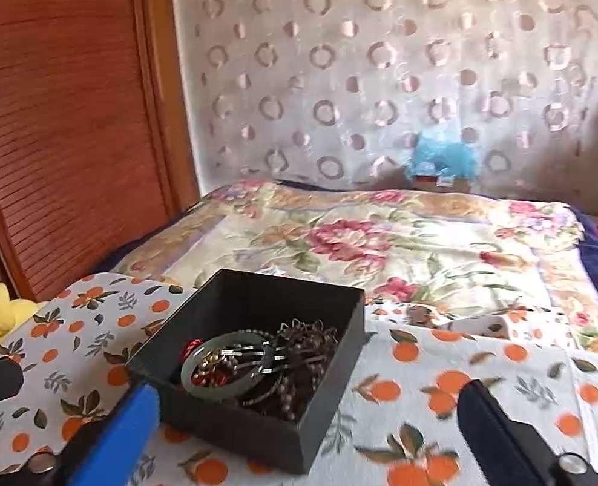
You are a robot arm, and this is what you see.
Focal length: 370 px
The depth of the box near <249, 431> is 19 centimetres.
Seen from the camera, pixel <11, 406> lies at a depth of 25 centimetres.
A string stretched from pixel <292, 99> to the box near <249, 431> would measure 205 centimetres.
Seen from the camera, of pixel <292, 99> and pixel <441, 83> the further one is pixel <292, 99>.
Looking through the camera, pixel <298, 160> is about 219 centimetres away.
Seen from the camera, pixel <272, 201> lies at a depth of 141 centimetres.
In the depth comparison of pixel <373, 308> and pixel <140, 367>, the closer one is pixel <140, 367>.
